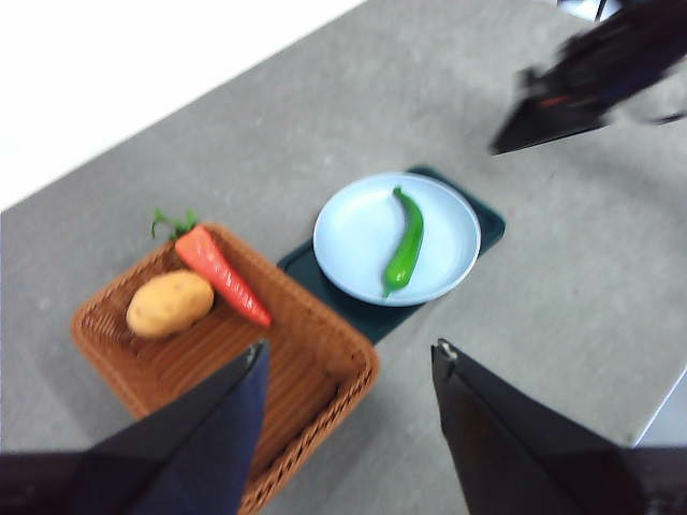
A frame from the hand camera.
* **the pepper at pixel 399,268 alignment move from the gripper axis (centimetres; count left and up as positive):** -5.7, -14.0
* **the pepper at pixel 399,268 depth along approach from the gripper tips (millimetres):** 416
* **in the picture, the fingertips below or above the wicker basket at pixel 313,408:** above
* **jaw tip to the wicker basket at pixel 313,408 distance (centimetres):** 4.1
